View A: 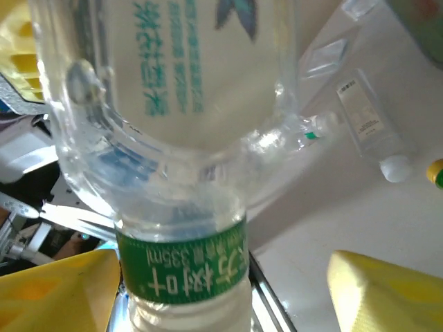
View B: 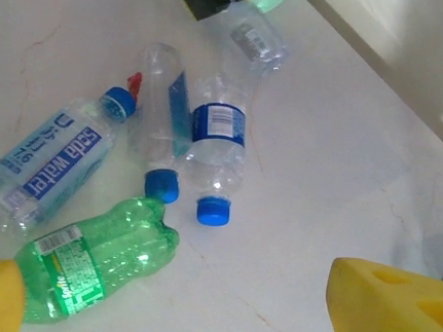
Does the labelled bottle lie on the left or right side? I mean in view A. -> right
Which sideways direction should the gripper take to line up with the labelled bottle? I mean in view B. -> left
